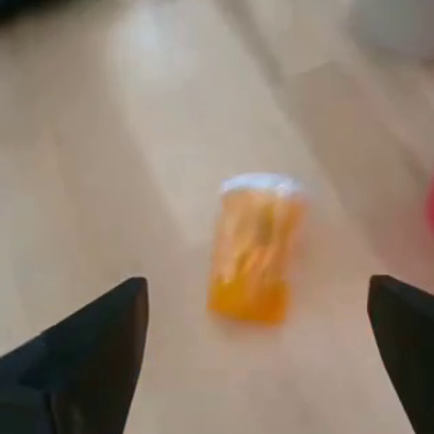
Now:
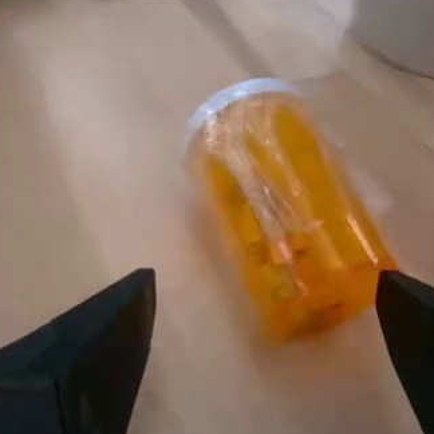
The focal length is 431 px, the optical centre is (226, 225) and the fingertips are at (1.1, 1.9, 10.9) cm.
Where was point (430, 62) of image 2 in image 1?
[408, 46]
